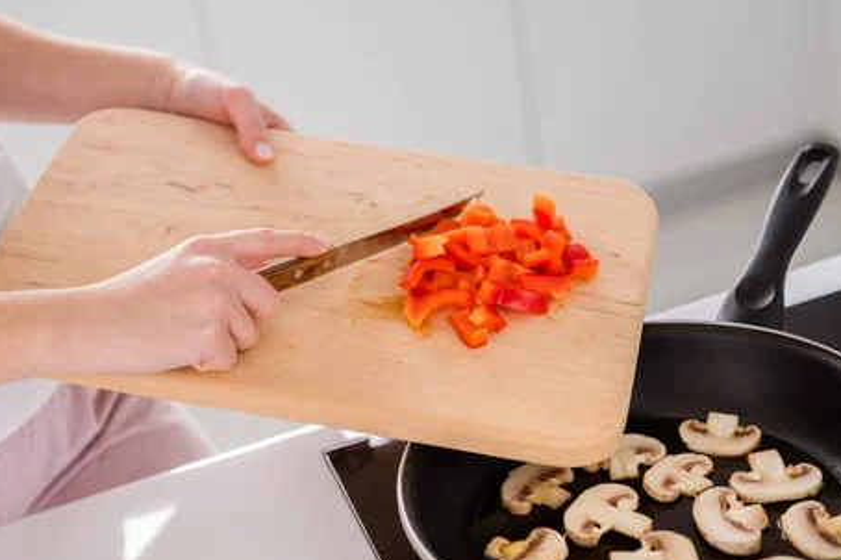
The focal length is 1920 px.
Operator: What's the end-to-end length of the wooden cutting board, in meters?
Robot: 0.350
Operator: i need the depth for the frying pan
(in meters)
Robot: 1.059
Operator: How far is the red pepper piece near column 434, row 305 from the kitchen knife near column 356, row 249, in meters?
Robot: 0.077
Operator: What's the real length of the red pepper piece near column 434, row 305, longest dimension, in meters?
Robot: 0.038
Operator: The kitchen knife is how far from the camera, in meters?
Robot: 1.097
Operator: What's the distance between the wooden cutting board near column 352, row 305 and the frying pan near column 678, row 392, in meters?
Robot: 0.186
